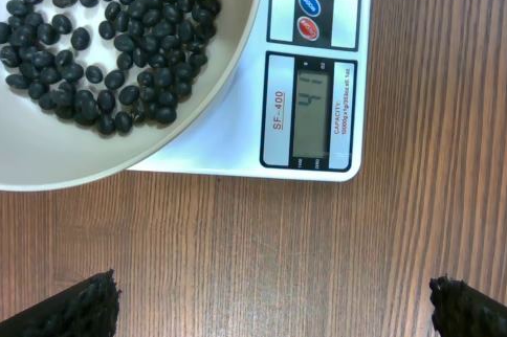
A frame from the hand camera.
Centering the claw on the white bowl at column 18, row 151 means moving it 11.8 cm to the left and 1.5 cm up.
In the wrist view, the vertical jog that puts the tool tip in line with the scale at column 281, row 131 is 0.6 cm up.
Laterally, the display at column 309, row 148 lies away from the gripper tips by 1.6 cm to the right.
Measured along the approach axis, the fingertips are short of the scale at column 281, row 131 by 12.0 cm.
Along where the gripper points, the separation between its tips and the display at column 309, row 148 is 11.8 cm.
